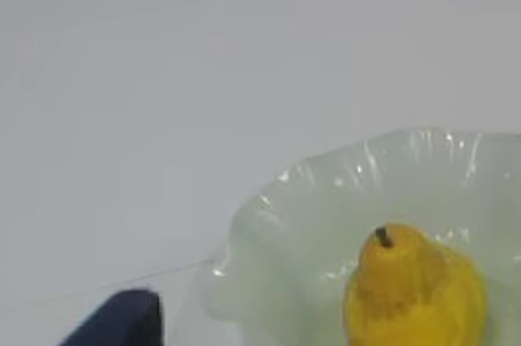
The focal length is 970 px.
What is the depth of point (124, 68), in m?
0.81
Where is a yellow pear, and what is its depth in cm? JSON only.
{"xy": [414, 293], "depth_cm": 43.3}
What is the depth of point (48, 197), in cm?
65.5
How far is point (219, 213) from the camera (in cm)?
61.7
